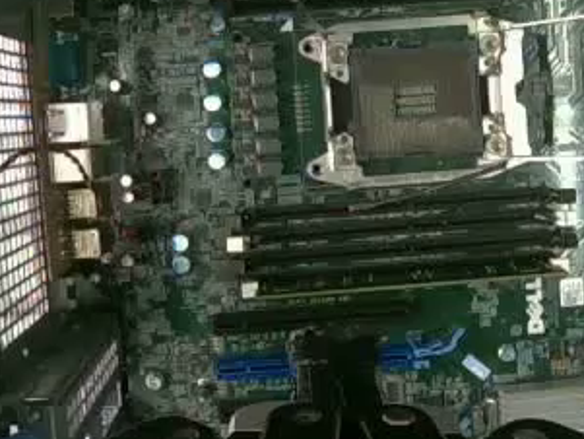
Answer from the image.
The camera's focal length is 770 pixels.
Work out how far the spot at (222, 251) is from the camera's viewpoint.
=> 35.5 cm
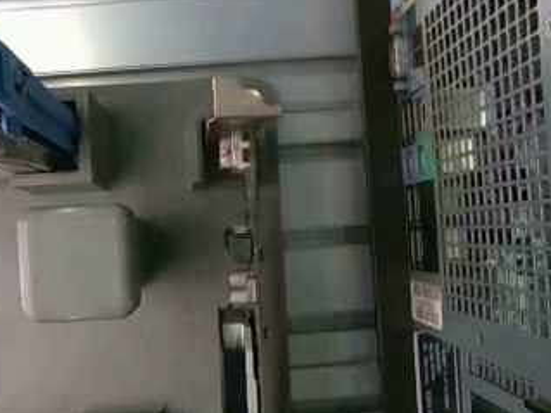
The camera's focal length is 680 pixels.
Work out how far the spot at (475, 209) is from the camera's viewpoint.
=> 23.0 cm
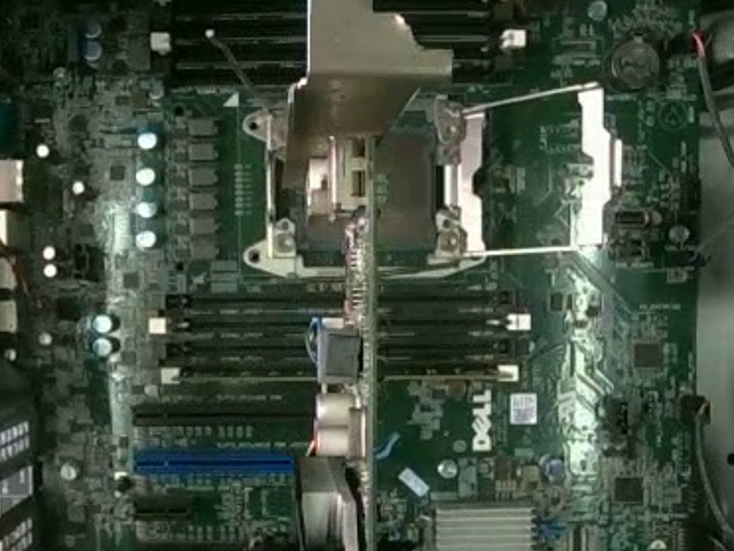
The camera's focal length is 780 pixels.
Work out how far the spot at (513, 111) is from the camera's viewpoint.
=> 34.3 cm
